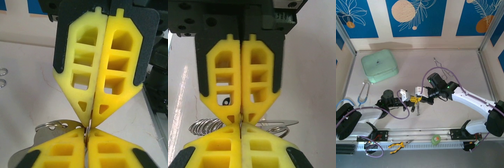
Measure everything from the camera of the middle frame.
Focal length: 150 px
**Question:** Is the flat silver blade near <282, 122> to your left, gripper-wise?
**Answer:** no

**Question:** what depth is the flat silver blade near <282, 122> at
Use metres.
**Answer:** roughly 0.247m

